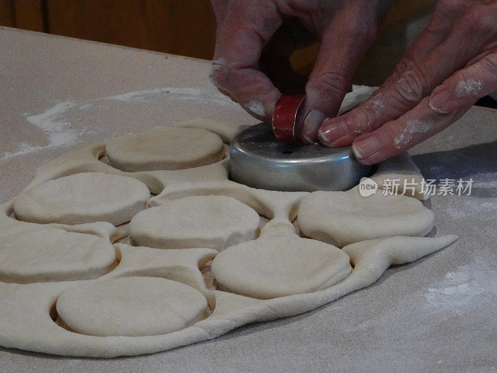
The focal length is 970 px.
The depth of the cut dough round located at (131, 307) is 47.4cm.
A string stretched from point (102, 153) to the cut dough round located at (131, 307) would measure 21.7cm.
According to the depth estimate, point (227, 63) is 62.2cm from the camera.
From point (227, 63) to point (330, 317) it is 20.6cm.
